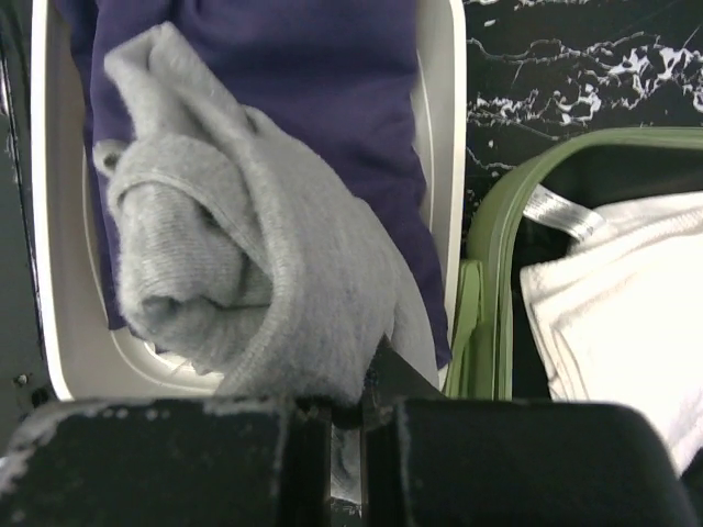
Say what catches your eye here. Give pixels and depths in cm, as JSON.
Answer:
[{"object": "grey garment", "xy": [242, 275], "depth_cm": 8.5}, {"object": "white bin", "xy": [442, 110], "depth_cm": 30.9}]

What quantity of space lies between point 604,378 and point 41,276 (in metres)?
0.401

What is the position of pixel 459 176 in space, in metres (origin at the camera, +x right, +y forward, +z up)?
(0.072, 0.297, 0.064)

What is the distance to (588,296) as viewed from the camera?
1.033ft

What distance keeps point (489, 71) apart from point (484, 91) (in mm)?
17

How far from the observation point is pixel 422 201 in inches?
13.09

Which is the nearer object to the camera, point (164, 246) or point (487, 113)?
point (164, 246)

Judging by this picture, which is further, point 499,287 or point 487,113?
point 487,113

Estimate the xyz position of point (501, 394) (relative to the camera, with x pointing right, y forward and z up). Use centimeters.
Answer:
(9.5, 27.8, -8.2)

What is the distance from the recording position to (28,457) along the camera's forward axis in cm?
3.2

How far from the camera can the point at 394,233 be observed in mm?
315

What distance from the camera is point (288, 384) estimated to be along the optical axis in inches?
3.22

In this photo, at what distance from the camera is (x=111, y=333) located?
1.107 ft

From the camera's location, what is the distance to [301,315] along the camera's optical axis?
7.7 cm

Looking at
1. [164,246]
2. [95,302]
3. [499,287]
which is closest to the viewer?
[164,246]

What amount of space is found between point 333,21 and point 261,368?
0.258m

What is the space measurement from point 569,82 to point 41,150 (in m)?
0.417

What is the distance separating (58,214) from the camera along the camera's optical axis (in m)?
0.284
